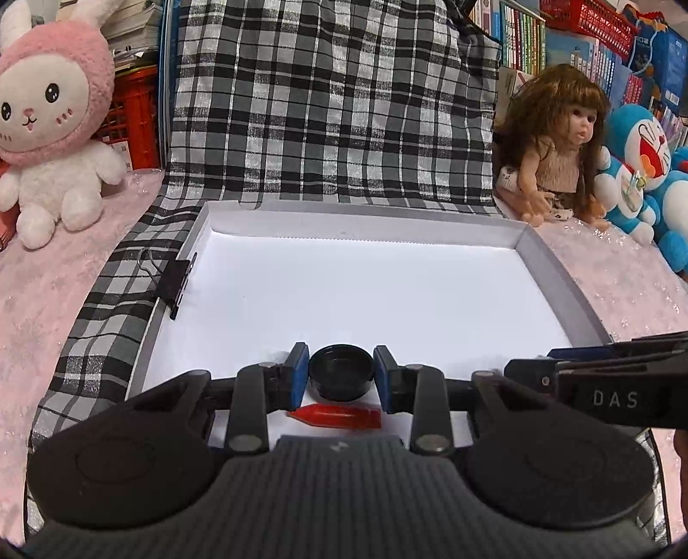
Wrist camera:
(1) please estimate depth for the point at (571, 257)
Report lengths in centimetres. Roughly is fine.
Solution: 31 cm.
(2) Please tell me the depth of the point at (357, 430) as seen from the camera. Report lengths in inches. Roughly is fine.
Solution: 6 in.
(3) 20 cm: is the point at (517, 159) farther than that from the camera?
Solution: Yes.
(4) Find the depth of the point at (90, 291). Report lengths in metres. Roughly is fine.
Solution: 0.19 m.
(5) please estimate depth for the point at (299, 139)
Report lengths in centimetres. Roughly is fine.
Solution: 33 cm.
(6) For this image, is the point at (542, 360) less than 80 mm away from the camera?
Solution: No.
